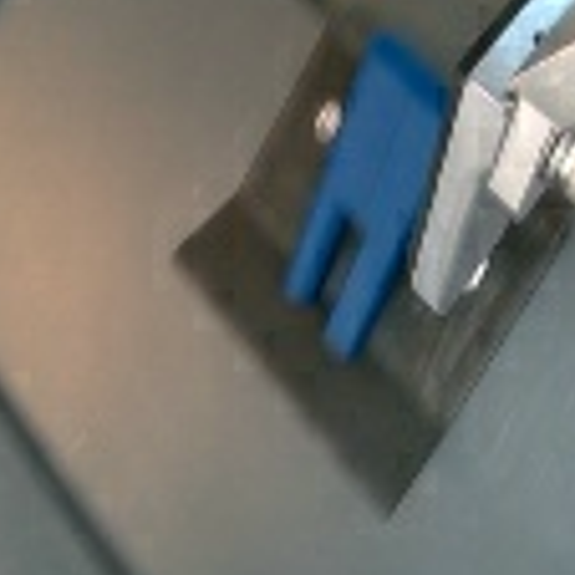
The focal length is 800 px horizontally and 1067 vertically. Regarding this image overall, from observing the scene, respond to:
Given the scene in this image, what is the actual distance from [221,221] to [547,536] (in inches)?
6.48

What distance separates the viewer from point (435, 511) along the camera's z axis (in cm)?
34.3

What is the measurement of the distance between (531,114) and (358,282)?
20.8cm

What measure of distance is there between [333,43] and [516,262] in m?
0.103

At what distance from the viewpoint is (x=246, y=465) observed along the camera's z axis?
0.371 meters

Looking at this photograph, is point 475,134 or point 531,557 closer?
point 475,134

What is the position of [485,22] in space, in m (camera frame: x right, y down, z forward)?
(0.082, -0.083, 0.331)

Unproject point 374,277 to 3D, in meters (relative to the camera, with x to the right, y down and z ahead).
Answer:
(0.032, -0.003, 0.307)

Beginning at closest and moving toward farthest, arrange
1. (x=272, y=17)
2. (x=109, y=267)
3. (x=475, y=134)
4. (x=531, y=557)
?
(x=475, y=134), (x=531, y=557), (x=272, y=17), (x=109, y=267)

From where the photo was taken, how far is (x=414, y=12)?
13.44 inches

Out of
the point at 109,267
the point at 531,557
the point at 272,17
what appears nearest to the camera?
the point at 531,557

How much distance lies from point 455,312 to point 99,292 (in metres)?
0.175

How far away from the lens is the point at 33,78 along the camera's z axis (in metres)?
0.406

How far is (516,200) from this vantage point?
11.3 centimetres

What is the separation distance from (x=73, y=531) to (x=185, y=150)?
0.152 metres

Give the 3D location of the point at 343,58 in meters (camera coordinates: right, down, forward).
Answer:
(0.024, -0.075, 0.344)

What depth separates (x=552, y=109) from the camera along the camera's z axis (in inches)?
4.06

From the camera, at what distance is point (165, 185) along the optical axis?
0.382 m

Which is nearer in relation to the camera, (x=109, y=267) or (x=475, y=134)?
(x=475, y=134)

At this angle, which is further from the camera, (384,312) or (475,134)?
(384,312)

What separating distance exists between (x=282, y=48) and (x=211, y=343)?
10.8cm

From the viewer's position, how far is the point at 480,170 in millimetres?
114

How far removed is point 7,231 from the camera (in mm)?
413
